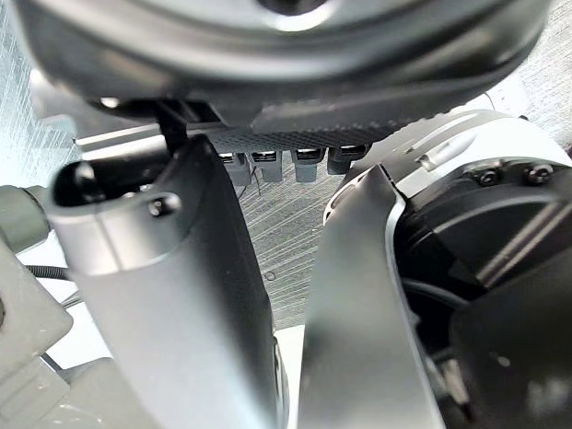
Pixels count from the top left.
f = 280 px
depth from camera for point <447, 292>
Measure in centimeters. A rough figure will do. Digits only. 10
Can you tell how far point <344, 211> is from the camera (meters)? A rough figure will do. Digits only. 0.12
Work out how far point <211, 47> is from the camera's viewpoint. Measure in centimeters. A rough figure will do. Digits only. 4
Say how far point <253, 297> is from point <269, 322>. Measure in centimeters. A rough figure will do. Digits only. 1
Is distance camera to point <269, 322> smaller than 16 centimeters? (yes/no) Yes
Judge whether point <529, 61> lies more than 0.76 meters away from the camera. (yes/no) No
